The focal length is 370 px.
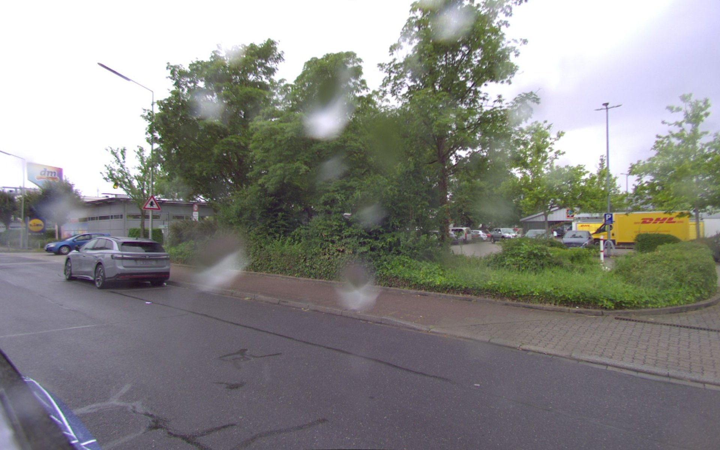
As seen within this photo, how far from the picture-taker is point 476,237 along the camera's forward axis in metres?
42.2

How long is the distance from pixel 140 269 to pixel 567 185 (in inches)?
969

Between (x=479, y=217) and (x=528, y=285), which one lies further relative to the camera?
(x=479, y=217)

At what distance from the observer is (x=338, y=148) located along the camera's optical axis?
12.7 m

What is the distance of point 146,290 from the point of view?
36.3 feet

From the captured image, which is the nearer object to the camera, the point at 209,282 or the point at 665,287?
the point at 665,287

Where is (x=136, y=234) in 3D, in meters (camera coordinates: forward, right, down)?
(37.01, -21.57, 1.00)

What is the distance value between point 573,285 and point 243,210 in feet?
36.5

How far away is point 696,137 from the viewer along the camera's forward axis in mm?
20778

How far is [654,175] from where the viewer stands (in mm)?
24364

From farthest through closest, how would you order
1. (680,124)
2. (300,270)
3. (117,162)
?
(117,162) > (680,124) > (300,270)

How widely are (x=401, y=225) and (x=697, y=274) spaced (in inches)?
253

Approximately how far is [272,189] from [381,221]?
4484 mm

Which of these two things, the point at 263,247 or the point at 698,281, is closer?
the point at 698,281

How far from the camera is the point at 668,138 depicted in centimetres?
2167

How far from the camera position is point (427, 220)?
440 inches

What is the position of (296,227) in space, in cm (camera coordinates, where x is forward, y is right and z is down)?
(1381, -216, 15)

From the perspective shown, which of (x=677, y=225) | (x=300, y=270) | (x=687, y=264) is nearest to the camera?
(x=687, y=264)

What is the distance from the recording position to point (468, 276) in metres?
8.76

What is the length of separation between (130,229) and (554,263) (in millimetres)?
43329

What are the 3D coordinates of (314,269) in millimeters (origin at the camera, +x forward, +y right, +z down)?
(11591, -1240, 1364)

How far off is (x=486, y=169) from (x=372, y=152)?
387cm

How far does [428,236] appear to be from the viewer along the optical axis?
411 inches
